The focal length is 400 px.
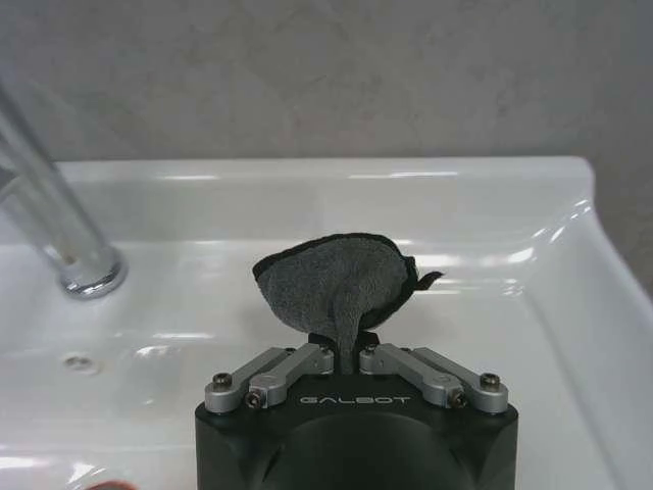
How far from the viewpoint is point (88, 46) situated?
248 millimetres

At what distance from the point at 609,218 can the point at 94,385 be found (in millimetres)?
480

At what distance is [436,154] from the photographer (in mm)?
322

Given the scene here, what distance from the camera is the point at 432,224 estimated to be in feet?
1.06

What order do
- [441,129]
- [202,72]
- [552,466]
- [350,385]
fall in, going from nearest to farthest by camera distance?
[350,385]
[552,466]
[202,72]
[441,129]

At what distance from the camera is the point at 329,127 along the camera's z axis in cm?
30.0

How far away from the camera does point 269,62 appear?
0.26 metres

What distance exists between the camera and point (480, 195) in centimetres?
31.6

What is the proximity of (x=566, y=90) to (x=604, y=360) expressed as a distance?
0.626ft

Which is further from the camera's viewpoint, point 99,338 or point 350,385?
point 99,338

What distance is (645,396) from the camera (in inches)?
9.15

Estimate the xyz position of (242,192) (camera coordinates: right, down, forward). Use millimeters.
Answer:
(-61, -44, 313)

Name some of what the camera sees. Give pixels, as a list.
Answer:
- dark grey towel [337,285]

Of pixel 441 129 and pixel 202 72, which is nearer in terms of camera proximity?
pixel 202 72

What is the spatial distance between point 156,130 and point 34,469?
0.816ft

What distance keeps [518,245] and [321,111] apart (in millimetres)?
192

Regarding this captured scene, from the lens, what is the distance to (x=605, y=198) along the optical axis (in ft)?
1.20

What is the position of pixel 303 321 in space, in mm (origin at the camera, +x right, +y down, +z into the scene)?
(-8, 33, 182)
